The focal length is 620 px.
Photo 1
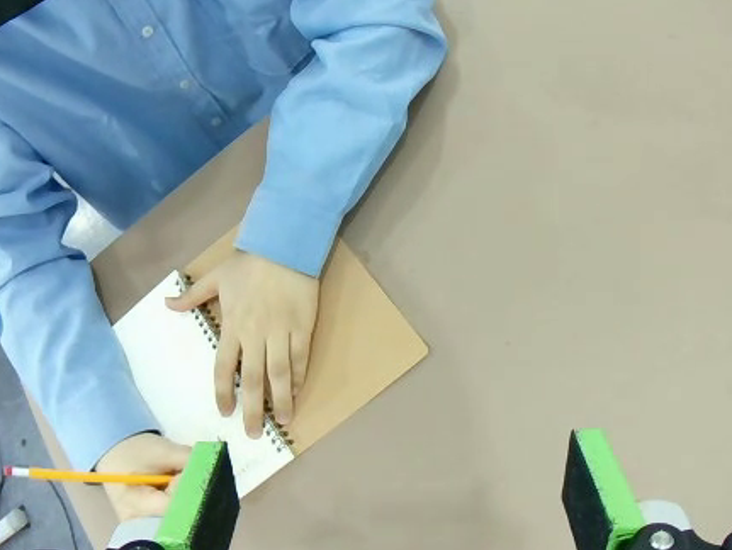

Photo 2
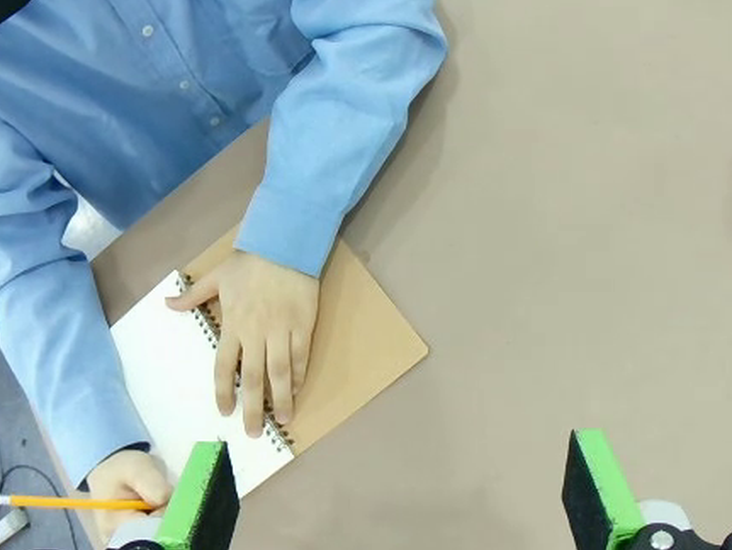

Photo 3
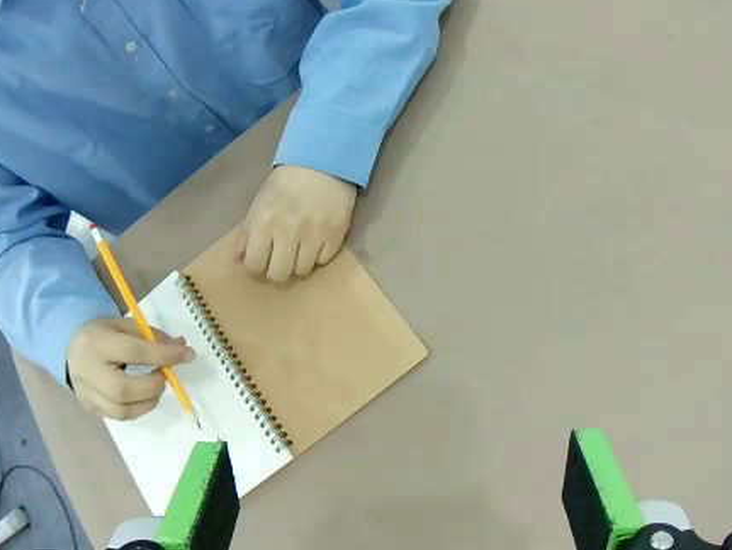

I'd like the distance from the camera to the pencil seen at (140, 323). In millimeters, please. ~493mm.
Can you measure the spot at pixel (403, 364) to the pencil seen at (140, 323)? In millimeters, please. ~222mm.
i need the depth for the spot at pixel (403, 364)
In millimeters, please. ~487mm.
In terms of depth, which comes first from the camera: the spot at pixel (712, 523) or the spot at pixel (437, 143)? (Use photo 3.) The spot at pixel (712, 523).
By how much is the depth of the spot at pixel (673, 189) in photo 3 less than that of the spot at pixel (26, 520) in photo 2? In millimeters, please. 1099mm.
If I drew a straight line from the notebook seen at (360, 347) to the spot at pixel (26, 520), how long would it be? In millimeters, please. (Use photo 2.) ~1628mm.
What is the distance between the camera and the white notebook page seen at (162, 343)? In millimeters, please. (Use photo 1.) ~552mm.
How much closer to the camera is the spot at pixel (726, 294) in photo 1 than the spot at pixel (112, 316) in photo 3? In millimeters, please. 89mm.
